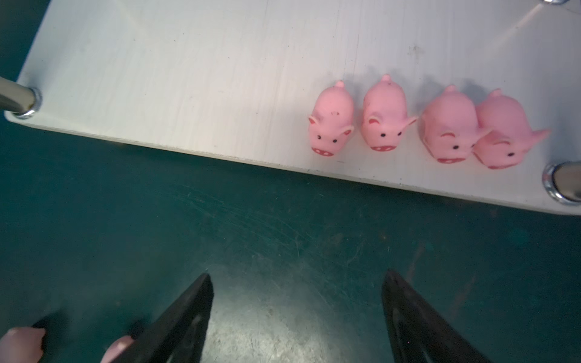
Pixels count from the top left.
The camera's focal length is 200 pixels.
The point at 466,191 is 6.3 cm above the tabletop.
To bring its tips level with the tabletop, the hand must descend 12.4 cm.
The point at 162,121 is 6.4 cm above the tabletop.
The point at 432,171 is 6.4 cm above the tabletop.
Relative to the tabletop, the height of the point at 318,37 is 6.5 cm.
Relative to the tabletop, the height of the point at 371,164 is 6.3 cm.
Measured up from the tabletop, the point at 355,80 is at 6.5 cm.
